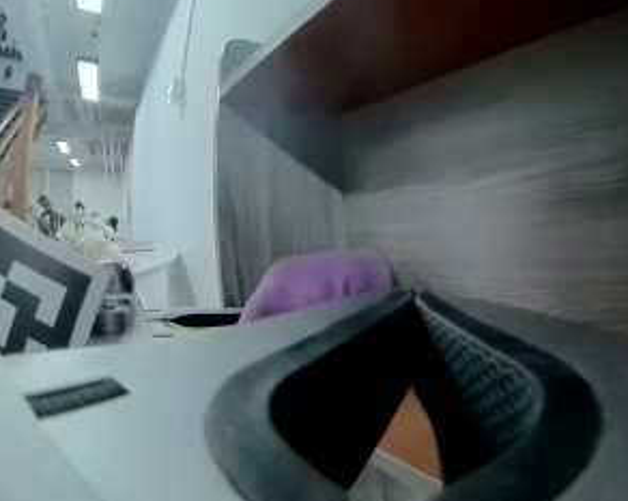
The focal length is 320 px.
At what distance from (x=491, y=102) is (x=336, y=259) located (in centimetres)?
16.1

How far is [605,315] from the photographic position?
155mm

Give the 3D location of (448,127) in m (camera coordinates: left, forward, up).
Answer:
(-0.103, 0.225, 0.092)

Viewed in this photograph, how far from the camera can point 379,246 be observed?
1.029 ft

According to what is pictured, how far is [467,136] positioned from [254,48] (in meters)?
0.221

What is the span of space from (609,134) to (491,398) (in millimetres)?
167

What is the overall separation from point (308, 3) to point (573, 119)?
176mm

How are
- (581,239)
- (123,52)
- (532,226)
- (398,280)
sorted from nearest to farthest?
1. (581,239)
2. (532,226)
3. (398,280)
4. (123,52)

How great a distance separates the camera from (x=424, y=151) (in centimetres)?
24.9

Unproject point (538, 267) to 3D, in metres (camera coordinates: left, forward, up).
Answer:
(-0.144, 0.187, -0.021)

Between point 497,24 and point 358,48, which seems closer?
point 497,24

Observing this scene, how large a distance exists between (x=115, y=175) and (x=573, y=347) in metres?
5.201

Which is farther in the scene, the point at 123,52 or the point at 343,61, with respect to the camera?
the point at 123,52

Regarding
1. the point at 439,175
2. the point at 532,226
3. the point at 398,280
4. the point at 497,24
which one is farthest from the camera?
the point at 398,280

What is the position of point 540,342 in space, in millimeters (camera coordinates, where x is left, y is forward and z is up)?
(-53, 70, -27)

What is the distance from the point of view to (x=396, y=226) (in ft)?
0.953

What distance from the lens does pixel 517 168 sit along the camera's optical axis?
18.4 centimetres

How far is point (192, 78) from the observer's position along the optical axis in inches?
39.88

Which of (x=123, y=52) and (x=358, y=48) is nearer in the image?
(x=358, y=48)

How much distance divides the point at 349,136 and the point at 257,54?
15.4 centimetres

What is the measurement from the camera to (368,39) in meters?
0.163

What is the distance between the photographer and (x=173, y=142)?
127.7 centimetres

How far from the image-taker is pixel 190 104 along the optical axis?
3.336 feet
